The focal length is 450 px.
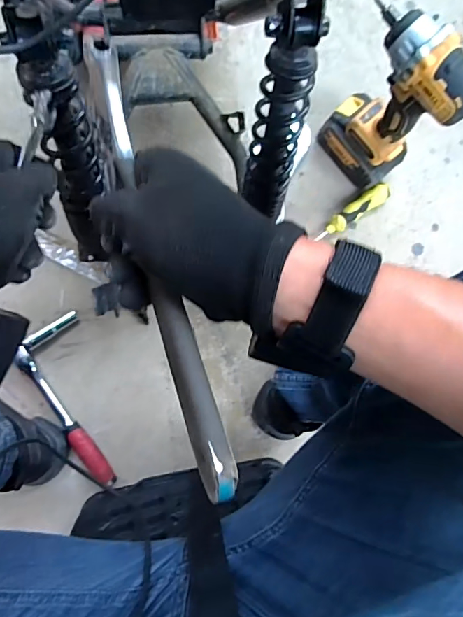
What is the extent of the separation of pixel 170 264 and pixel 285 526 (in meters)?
0.265

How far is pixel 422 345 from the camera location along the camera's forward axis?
0.200 m

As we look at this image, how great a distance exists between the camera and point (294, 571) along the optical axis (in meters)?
0.343

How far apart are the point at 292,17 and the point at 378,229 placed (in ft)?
1.516

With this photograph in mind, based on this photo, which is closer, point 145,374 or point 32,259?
point 32,259

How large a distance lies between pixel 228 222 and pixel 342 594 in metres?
0.277

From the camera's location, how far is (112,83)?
0.919 ft

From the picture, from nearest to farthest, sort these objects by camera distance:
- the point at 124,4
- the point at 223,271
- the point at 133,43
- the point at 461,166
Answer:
the point at 223,271 → the point at 124,4 → the point at 133,43 → the point at 461,166

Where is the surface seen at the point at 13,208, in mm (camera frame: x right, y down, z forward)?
(-120, -55, 250)

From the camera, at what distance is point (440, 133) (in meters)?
0.760

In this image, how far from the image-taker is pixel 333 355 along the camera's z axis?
214 mm

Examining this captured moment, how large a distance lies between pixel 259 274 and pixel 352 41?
70.5 cm

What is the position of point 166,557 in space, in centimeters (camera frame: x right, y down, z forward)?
(-5.7, 22.0, 40.2)

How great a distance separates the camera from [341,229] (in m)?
0.707

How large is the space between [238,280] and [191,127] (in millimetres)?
551

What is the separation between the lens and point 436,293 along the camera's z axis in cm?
20.1

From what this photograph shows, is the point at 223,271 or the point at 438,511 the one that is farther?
the point at 438,511

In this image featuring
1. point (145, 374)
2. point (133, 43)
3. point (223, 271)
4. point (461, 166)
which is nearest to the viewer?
point (223, 271)

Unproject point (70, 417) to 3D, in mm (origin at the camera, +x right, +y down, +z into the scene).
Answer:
(-231, 157, 653)

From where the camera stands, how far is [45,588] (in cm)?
33.9

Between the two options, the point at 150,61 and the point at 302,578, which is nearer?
the point at 302,578

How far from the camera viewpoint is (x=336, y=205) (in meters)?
0.734

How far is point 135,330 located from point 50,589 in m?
0.379
